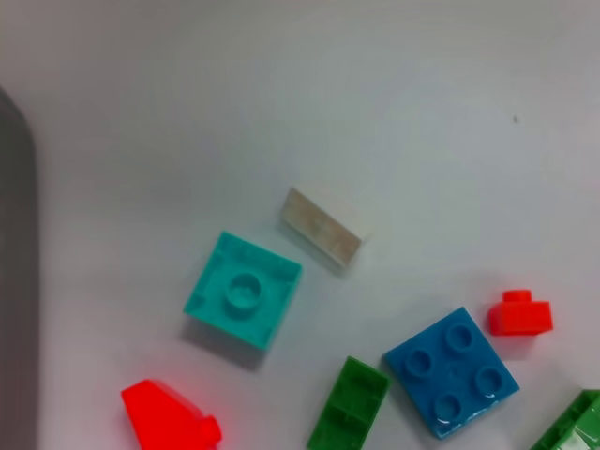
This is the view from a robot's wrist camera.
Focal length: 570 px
Q1. For a 2 cm opening, is the blue block narrow enough?
A1. no

